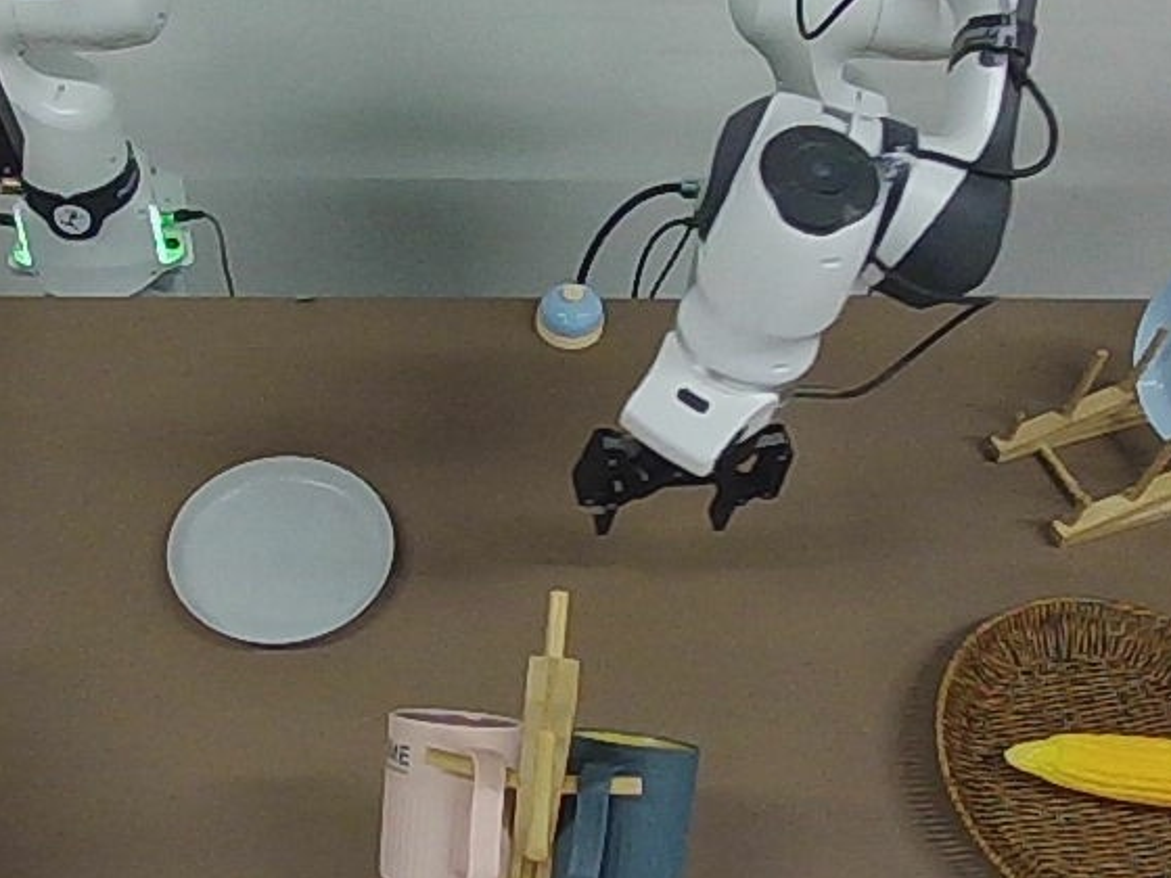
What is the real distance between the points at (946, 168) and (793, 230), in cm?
13.8
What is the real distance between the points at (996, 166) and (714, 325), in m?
0.191
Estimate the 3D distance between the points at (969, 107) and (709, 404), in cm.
23.7
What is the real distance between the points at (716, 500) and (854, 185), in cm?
32.9
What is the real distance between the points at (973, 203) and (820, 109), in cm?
10.5
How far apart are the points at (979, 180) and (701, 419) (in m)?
0.212
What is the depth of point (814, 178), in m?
0.687
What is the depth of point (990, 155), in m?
0.760
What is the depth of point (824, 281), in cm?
70.7
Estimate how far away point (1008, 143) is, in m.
0.765
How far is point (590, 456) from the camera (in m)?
0.900
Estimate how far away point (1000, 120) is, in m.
0.766
